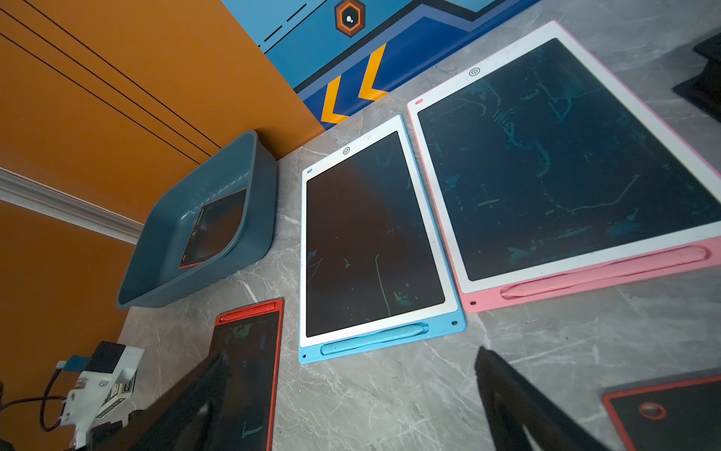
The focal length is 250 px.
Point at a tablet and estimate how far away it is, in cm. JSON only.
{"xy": [379, 298], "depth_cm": 27.7}
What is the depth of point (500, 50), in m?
0.328
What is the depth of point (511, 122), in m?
0.279
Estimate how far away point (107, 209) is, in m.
0.650
